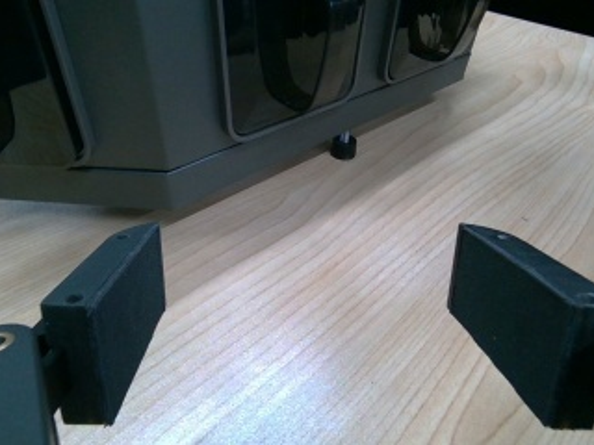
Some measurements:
Determine the additional camera distance of the tray at column 156, row 112 over the point at column 78, row 308. [cm] Number only.

9

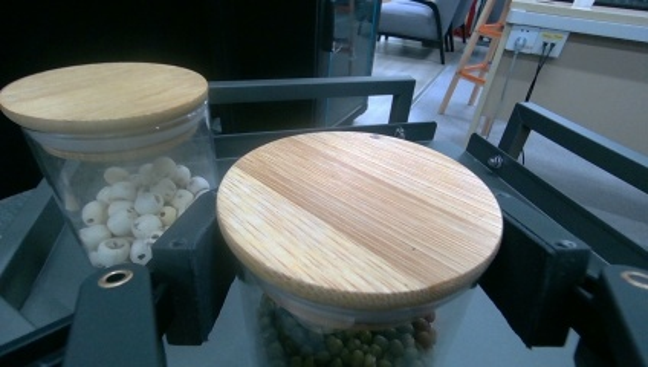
Determine the additional camera distance of the point at column 75, row 271 over the green-bean jar at column 359, row 217. [cm] Number only.

9

